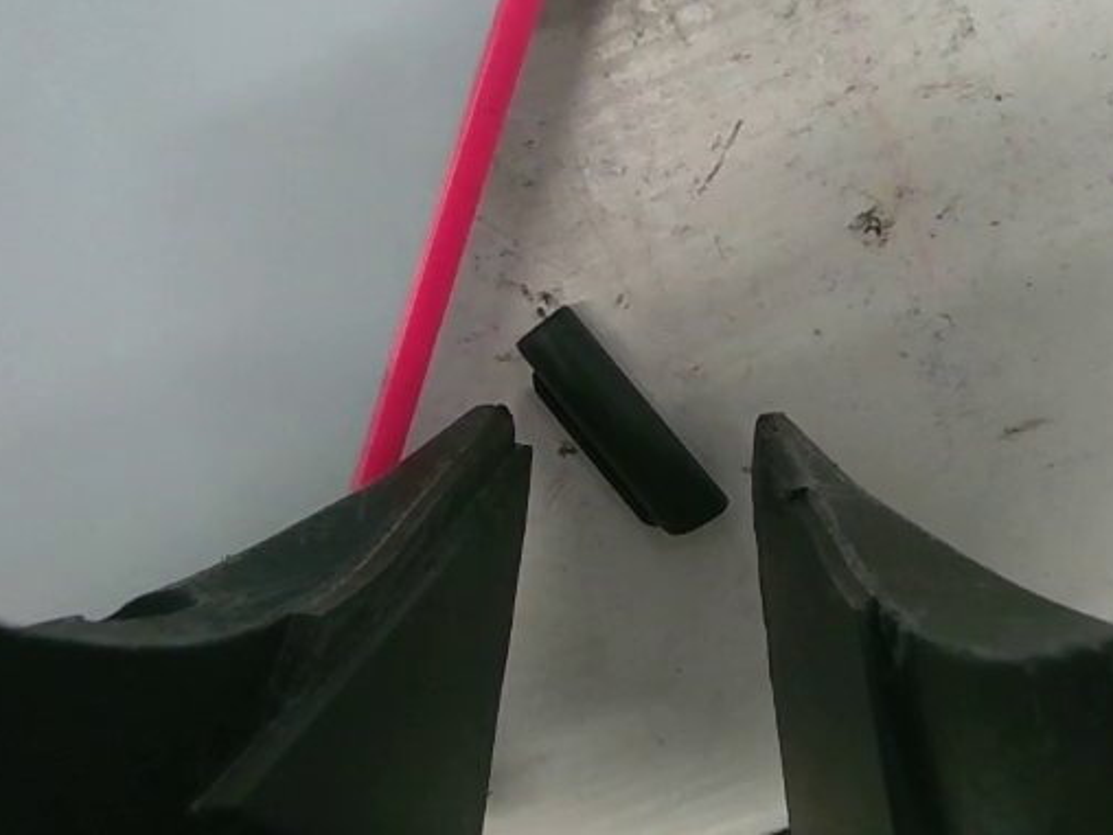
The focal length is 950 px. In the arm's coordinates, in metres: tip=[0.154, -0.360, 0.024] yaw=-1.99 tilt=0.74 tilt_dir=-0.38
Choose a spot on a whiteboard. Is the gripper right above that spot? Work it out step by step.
Whiteboard: at (117, 1)
Where the gripper would land: (632, 420)
Gap right in the image ≈ -0.048 m
Gap up in the image ≈ 0.056 m
Image right, in the arm's axes = (cos(yaw), sin(yaw)) = (cos(-1.99), sin(-1.99)) = (-0.407, -0.913)
Image up, in the arm's axes = (-sin(yaw), cos(yaw)) = (0.913, -0.407)
Move = gap right × image right + gap up × image up = -0.048 × (-0.407, -0.913) + 0.056 × (0.913, -0.407) = (0.071, 0.021) m
Target = tip + move = (0.154, -0.360) + (0.071, 0.021) = (0.225, -0.339) m
Distance to move = √(0.071² + 0.021²) = 0.074 m
Lined up (within 0.02 m)? 0.074 ≥ 0.02, so no
